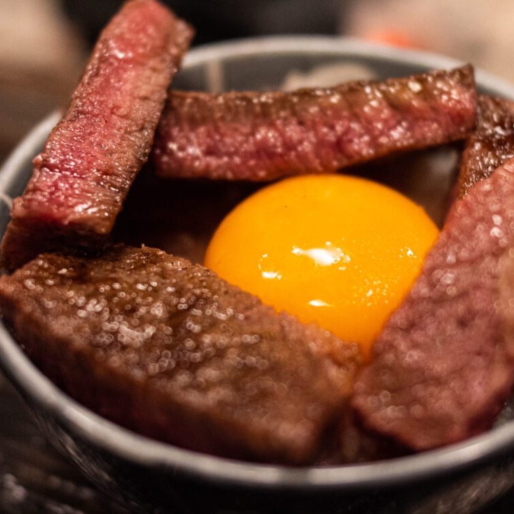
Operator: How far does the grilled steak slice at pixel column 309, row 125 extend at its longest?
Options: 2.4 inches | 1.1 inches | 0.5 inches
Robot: 2.4 inches
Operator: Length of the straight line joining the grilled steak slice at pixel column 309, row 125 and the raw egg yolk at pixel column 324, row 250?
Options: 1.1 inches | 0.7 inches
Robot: 1.1 inches
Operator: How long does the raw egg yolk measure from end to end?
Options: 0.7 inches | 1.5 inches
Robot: 1.5 inches
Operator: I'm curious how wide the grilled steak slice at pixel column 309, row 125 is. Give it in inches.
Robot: 0.6 inches
